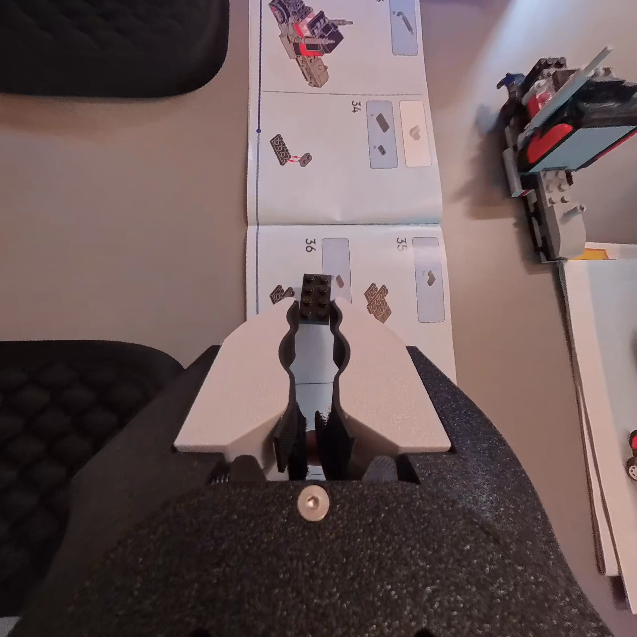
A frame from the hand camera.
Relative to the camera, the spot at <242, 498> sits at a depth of 2.0 inches.
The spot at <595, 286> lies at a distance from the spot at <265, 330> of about 8.3 inches.
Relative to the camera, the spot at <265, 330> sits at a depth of 4.0 inches.
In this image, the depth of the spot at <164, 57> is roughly 6.6 inches.
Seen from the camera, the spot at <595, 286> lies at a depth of 6.7 inches.
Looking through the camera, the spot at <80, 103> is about 7.1 inches away.
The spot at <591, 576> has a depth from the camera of 5.9 inches.
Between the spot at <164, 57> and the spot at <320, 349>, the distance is 8.2 inches.
